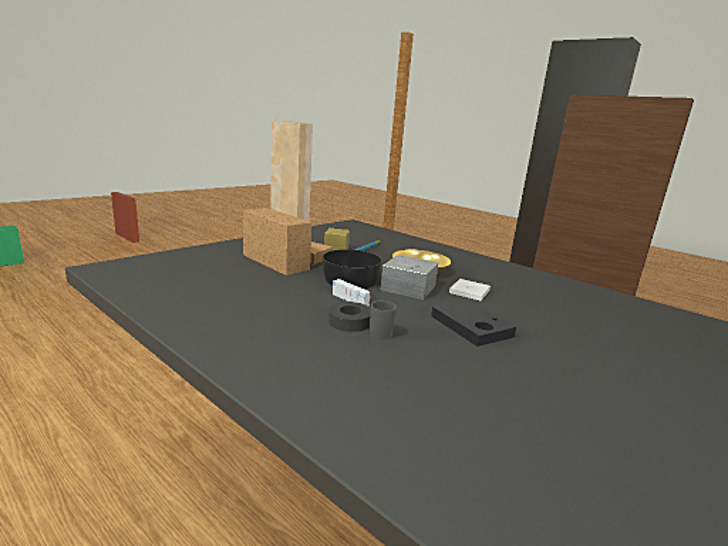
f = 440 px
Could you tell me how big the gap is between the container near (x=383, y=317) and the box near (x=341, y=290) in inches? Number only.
3
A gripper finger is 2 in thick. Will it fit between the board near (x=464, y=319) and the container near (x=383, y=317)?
Yes.
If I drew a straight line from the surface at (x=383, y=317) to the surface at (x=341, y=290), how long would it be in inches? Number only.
6
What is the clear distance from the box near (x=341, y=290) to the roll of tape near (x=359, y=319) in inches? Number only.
1
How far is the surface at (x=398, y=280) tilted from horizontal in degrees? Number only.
90
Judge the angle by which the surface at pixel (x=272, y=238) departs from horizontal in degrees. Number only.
90
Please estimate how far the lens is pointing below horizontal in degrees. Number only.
19
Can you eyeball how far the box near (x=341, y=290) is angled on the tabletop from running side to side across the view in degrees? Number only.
42
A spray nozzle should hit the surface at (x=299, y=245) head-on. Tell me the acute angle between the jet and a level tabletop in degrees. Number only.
0
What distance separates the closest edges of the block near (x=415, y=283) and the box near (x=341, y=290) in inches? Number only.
3
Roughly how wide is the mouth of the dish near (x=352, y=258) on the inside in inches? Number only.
4
